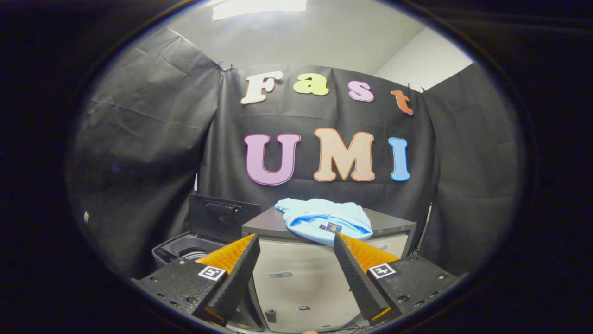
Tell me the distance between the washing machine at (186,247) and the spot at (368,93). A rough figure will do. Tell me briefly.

Estimated: 56 inches.

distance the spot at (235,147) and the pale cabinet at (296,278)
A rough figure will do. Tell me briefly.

31 inches

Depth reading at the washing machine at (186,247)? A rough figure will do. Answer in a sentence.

I'd say 17 inches.

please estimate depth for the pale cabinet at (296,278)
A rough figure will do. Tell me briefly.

About 10 inches.

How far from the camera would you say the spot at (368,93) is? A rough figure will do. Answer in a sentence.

I'd estimate 32 inches.

